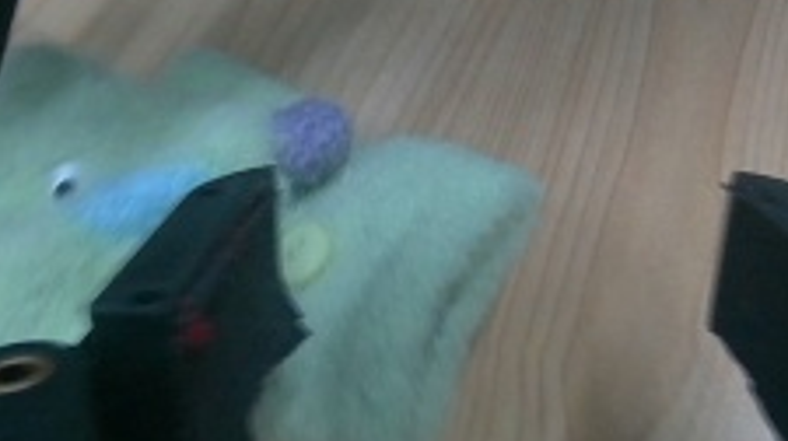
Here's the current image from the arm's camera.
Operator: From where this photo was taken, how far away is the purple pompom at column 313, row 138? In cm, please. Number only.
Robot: 16.4
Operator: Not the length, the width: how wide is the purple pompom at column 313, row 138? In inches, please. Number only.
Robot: 0.7
